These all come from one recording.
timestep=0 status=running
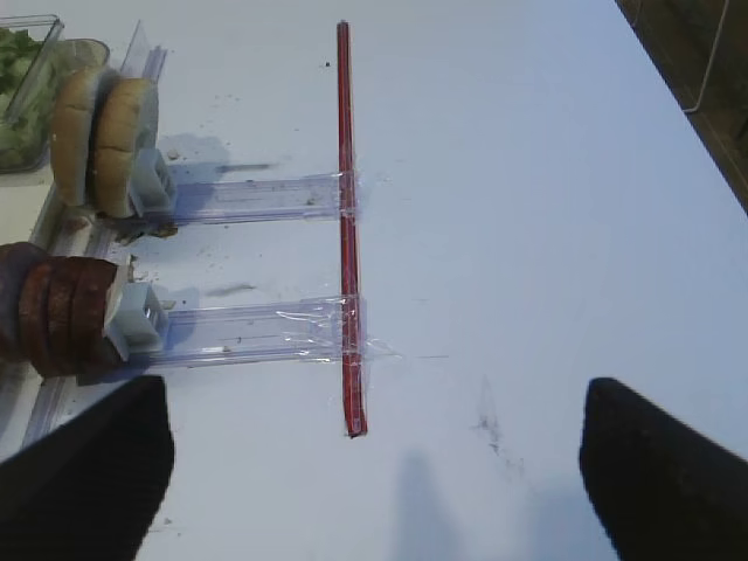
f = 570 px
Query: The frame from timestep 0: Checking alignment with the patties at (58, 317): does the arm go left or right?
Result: Left
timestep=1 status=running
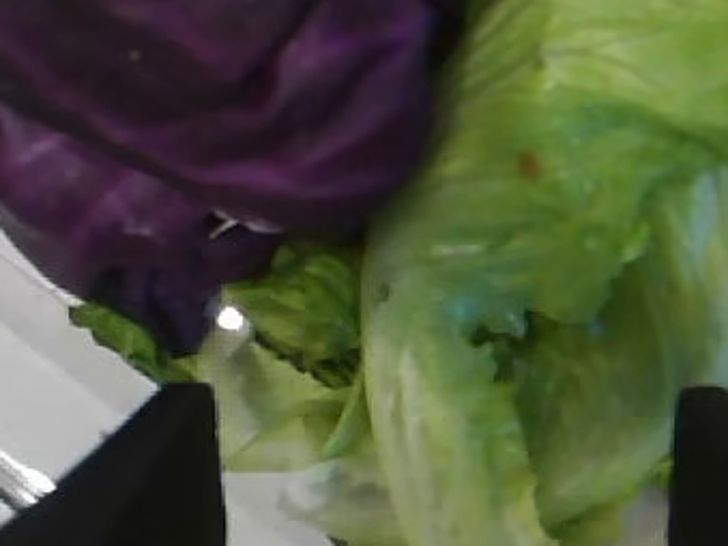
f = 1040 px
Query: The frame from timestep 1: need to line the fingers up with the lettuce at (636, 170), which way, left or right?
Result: Right
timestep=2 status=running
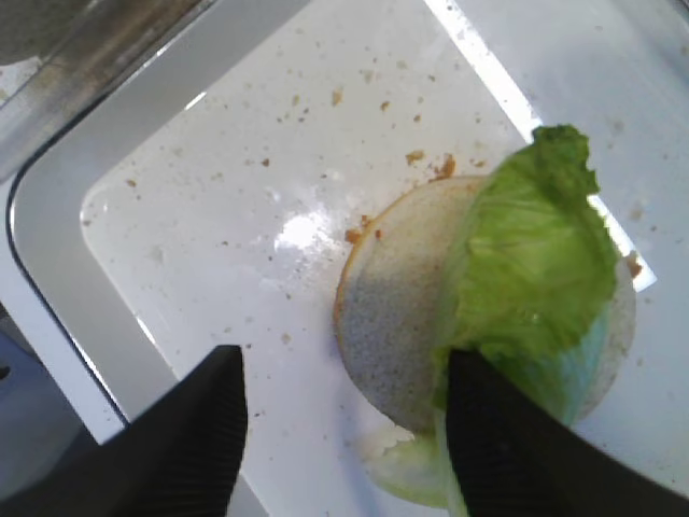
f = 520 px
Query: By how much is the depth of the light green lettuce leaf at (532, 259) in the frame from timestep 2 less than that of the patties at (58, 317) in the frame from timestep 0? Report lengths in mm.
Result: 160mm
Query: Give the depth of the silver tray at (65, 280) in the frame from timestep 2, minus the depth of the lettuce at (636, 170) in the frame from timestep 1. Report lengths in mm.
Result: 47mm
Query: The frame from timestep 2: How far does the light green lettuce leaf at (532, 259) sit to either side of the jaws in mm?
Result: Right by 44mm
